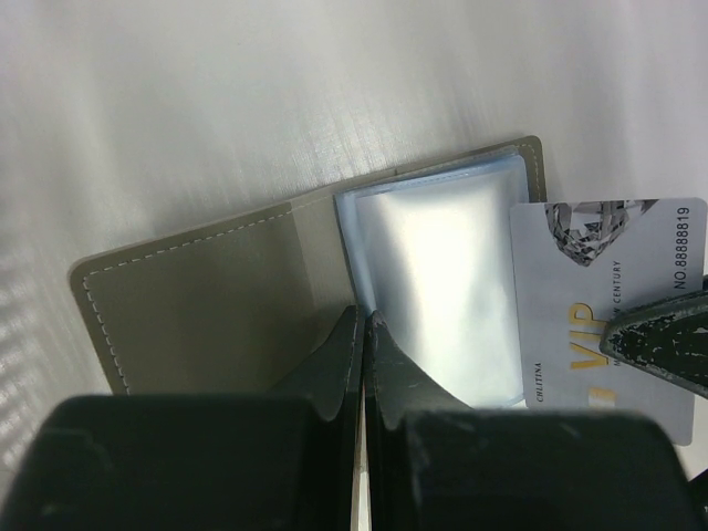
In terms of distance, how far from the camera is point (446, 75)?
0.151 m

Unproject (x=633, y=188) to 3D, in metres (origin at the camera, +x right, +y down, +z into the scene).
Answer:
(0.119, -0.034, 0.186)

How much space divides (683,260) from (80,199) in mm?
172

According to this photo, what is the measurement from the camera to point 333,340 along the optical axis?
11.2 cm

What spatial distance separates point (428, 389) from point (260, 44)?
112mm

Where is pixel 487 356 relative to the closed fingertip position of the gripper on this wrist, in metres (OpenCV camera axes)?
(0.048, 0.015, 0.015)

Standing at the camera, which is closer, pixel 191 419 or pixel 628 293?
pixel 191 419

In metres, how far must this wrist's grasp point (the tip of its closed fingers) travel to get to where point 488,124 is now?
0.086

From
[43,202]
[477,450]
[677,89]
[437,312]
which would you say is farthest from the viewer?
[677,89]

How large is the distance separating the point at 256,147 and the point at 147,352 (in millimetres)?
70

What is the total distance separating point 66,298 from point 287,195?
7.1cm

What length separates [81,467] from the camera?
0.101ft

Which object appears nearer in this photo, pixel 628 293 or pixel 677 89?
pixel 628 293

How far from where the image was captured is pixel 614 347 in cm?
13.7

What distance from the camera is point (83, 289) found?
122mm

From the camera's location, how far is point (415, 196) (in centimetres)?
14.6

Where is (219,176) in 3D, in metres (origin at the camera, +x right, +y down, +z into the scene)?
(-0.043, -0.028, 0.133)

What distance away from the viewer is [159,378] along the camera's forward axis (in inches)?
5.14

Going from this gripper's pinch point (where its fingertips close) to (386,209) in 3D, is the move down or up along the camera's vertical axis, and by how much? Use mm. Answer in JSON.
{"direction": "up", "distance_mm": 38}

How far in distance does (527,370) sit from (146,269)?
0.461ft

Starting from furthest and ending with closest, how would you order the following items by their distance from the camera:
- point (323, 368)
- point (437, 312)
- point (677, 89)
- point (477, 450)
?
point (677, 89) → point (437, 312) → point (323, 368) → point (477, 450)

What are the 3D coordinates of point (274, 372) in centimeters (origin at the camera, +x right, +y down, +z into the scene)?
(-2.8, 3.5, 14.3)

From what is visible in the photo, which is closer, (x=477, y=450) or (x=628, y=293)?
(x=477, y=450)

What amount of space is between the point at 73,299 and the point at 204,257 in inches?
1.54

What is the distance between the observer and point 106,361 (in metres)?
0.126

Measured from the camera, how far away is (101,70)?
11.9cm

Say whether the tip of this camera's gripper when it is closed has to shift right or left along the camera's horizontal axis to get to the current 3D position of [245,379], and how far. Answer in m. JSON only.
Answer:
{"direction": "left", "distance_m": 0.038}
